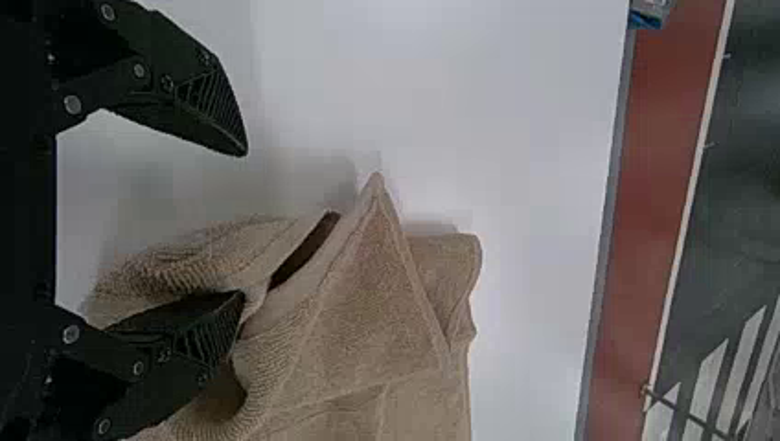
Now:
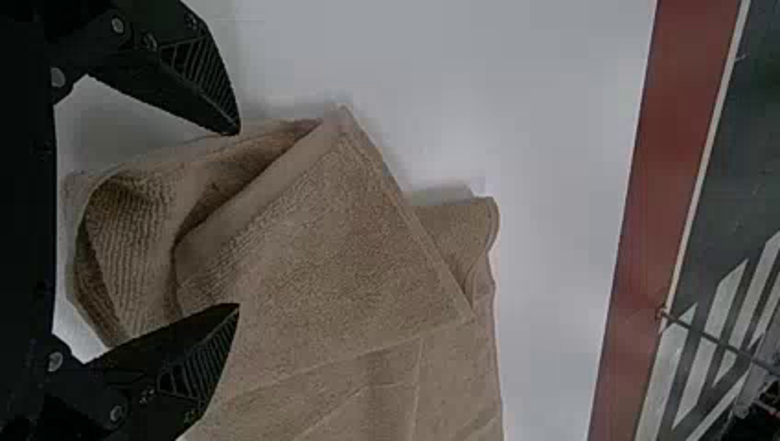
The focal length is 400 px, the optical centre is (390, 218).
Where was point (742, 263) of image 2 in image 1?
[723, 343]
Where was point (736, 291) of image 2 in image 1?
[719, 372]
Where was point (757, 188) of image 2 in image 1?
[733, 268]
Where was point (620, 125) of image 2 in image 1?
[593, 195]
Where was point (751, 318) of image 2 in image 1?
[736, 402]
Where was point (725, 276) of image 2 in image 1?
[707, 356]
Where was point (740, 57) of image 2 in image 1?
[709, 144]
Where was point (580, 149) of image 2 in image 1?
[555, 215]
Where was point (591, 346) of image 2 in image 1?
[567, 413]
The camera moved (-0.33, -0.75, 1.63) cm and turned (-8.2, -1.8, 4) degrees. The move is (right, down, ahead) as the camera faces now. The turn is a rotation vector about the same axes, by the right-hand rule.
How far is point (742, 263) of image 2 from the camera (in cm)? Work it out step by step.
Same point in image 1: (723, 343)
Lens distortion: small
Corrected for the turn = (723, 343) rotated by (8.2, 1.8, -4) degrees = (740, 261)
Shift in x = 740 - 742 = -2 px, too small to triangulate
Estimated depth: about 380.1 cm
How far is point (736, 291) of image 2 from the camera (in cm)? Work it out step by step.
Same point in image 1: (719, 372)
Lens distortion: small
Corrected for the turn = (719, 372) rotated by (8.2, 1.8, -4) degrees = (735, 289)
Shift in y = 289 - 291 = -2 px, too small to triangulate
Estimated depth: about 403.7 cm
